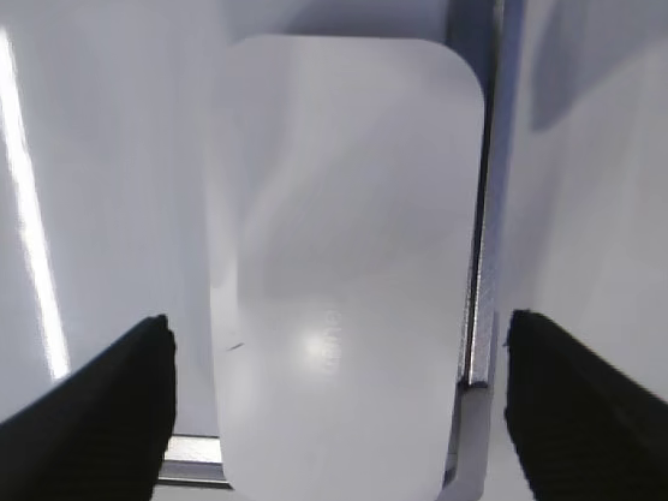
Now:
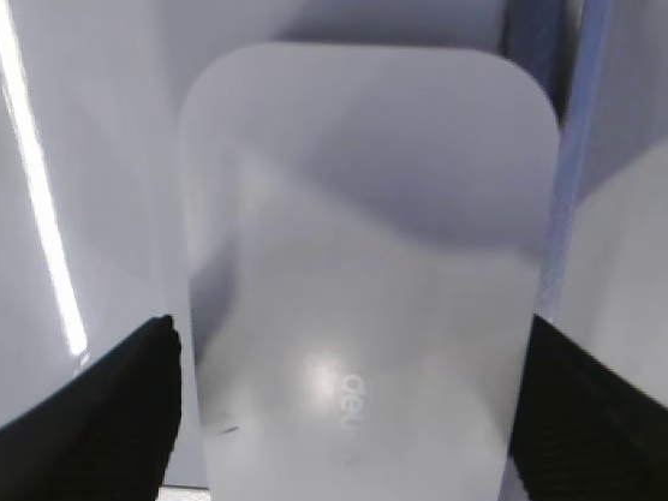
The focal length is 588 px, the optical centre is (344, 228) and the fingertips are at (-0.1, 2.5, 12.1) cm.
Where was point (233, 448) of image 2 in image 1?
[239, 366]
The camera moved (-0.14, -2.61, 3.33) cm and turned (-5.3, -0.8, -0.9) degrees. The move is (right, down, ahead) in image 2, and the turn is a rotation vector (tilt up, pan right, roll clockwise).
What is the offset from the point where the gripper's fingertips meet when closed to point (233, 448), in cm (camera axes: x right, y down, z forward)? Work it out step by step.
In image 1: (239, 366)
Lens distortion: small
Without the rotation = (239, 366) rotated by (5.3, 0.8, 0.9) degrees = (247, 308)
Parallax in y = 308 - 448 = -140 px
Pixels from centre = 308 - 228 = 80 px
Depth = (focal length · move down - pixels from centre · move ahead) / parallax = (588 · (-2.61) - 80 · 3.33) / (-140) = (-1534.68 - 266.4) / (-140) = -1801.08 / (-140) = 12.9 cm
Right of the camera = (x - centre x) · depth / focal length = (233 - 344) · 12.9 / 588 = -2.4 cm
Down from the camera = (y - centre y) · depth / focal length = (448 - 228) · 12.9 / 588 = 4.8 cm
Offset = (right, down, depth) - fingertips = (-2.4, 4.8, 12.9) - (-0.1, 2.5, 12.1) = (-2.3, 2.3, 0.8) cm
Between the fingers? no
